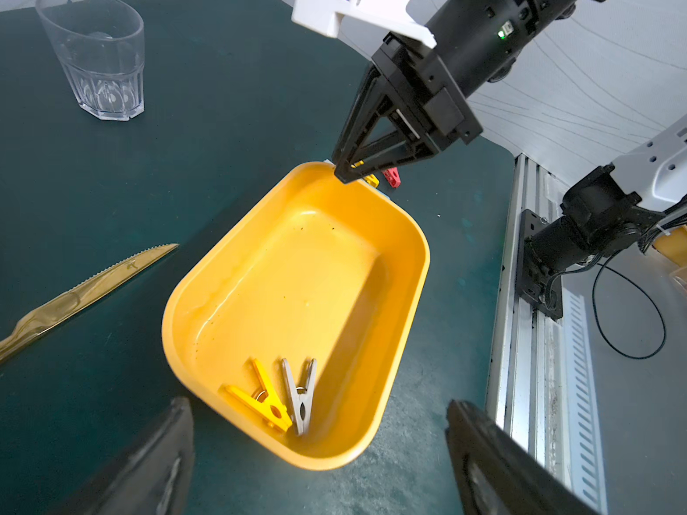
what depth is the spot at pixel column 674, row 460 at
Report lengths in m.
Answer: Around 0.382m.
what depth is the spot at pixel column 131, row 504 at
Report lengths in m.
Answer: Around 0.059m.
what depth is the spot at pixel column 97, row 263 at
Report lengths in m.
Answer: Around 0.234m.
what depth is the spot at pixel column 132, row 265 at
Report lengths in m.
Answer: Around 0.242m.
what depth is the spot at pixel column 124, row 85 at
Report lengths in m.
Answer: Around 0.287m.
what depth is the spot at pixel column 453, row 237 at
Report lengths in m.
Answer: Around 0.439m.
